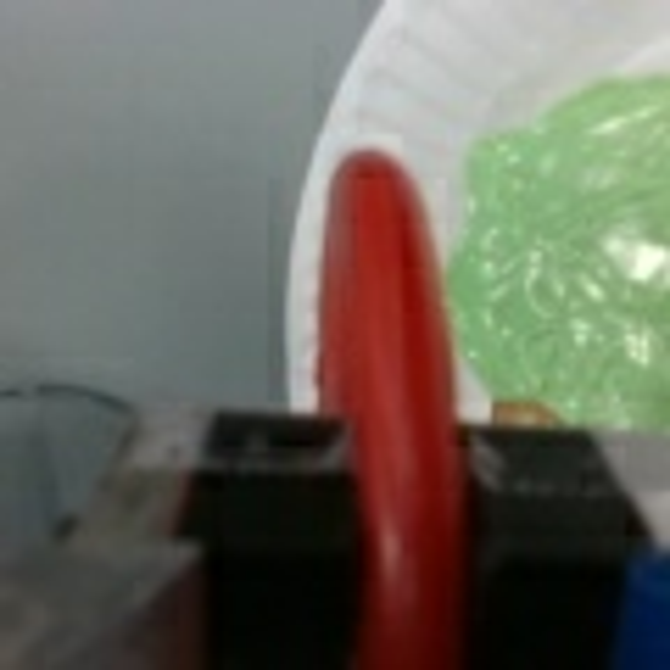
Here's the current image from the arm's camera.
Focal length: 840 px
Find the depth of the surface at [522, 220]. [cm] 16.8 cm.
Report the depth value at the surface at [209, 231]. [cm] 24.8 cm.
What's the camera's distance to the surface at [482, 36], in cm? 17.6 cm.
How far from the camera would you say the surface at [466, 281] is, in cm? 17.6 cm.
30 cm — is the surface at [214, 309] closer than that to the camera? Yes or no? Yes.
